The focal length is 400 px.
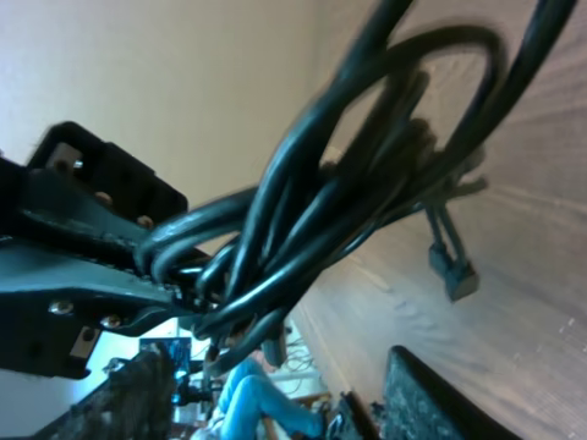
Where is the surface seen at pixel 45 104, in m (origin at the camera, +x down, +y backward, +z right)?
(-0.238, -0.798, -0.509)

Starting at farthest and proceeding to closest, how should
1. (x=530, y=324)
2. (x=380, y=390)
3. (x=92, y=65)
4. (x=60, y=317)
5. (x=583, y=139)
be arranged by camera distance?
1. (x=92, y=65)
2. (x=380, y=390)
3. (x=530, y=324)
4. (x=583, y=139)
5. (x=60, y=317)

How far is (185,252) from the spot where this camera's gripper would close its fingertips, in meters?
0.038

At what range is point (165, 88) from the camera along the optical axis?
2.760ft

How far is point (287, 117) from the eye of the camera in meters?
0.924

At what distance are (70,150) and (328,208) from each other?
134 millimetres

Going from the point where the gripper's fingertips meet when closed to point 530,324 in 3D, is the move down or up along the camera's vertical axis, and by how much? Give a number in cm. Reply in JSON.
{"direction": "down", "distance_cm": 5.0}

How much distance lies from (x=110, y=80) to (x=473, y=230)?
0.762 metres

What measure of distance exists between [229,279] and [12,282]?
0.079 m

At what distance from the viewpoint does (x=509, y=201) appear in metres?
0.349

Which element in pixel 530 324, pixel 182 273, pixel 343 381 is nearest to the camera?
pixel 182 273

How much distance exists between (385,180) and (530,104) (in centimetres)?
31.6

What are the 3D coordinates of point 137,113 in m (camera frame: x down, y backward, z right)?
(-0.229, -0.840, -0.334)

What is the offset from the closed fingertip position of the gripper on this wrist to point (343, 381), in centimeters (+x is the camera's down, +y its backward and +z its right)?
(23.7, -57.1, 8.5)

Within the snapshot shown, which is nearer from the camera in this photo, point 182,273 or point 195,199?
point 182,273

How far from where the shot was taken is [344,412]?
60.0 cm

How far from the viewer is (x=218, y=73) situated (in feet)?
2.822

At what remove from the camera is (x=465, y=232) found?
0.399m

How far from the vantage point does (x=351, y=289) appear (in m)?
0.650

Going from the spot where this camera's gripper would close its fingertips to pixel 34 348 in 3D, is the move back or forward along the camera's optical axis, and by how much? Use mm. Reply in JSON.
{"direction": "forward", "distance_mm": 61}

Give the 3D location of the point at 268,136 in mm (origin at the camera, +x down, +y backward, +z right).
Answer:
(-195, -924, -59)

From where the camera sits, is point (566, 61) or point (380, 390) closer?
point (566, 61)

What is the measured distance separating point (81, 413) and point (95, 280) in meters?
0.066

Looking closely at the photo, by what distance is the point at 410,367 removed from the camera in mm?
80

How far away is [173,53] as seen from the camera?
0.827 meters

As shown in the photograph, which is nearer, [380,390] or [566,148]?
[566,148]

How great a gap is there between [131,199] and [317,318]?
2.168 feet
